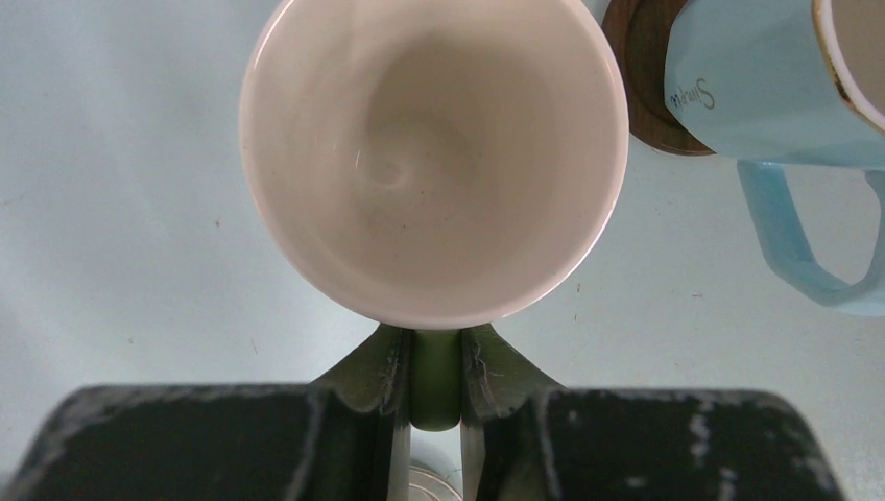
Checking alignment with the dark brown coaster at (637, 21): does the arm go left or right? Use a full sentence.
Answer: To reach the dark brown coaster, the hand has to go right.
Tell me whether the jaws would still fall short of the dark brown coaster once pushed 0.2 m along their axis. Return a boolean.
Answer: False
how far left-right is the blue cup relative to the hand
Use a full sentence.
Answer: The arm's lateral step to align the jaws with the blue cup is 0.079 m right.
